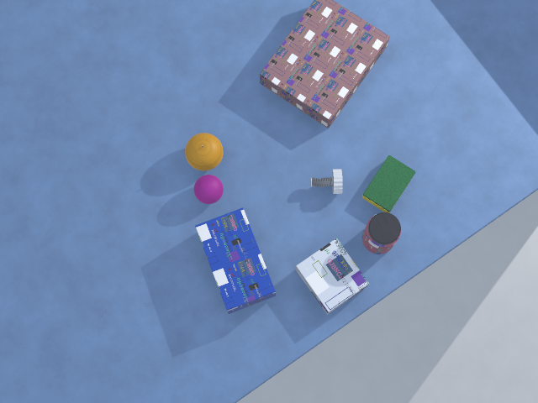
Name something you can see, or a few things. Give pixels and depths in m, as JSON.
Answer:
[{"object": "bolt", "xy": [330, 181], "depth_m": 1.739}, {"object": "ball", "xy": [208, 189], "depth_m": 1.710}]

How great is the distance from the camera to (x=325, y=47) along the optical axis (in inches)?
69.76

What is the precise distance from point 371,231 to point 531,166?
0.37 m

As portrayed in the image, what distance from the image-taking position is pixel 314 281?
5.514ft

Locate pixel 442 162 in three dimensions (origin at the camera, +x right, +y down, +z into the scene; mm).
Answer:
(339, -76, 1777)

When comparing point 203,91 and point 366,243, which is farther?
point 203,91

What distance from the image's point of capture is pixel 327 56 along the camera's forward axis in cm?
176.8

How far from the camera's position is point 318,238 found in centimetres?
174.5

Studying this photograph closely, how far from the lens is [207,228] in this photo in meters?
1.68

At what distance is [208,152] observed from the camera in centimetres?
171.6

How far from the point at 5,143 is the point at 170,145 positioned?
32.5 cm

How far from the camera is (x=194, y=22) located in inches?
72.62

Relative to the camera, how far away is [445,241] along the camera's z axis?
1.74 metres

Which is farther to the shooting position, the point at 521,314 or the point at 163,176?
the point at 521,314

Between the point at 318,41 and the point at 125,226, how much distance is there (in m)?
0.52

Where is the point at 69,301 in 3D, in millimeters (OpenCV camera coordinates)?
(-378, 190, 1721)

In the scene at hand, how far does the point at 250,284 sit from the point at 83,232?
0.35m

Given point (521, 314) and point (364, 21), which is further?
point (521, 314)
